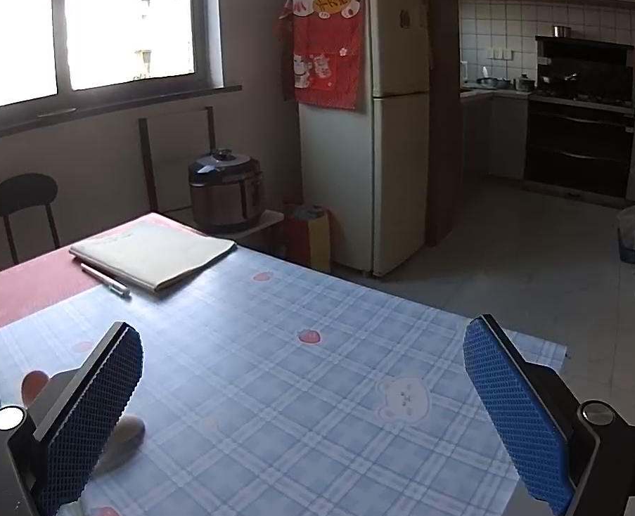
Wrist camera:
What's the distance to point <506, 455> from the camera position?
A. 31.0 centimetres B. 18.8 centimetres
A.

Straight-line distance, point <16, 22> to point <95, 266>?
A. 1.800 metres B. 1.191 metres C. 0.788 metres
B.

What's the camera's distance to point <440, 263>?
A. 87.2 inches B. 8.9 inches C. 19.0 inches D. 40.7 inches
A.

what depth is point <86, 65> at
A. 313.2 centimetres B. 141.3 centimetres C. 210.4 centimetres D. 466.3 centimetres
B.

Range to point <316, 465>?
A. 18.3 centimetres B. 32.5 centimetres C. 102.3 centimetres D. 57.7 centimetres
B.

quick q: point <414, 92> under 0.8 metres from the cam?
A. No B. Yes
A.

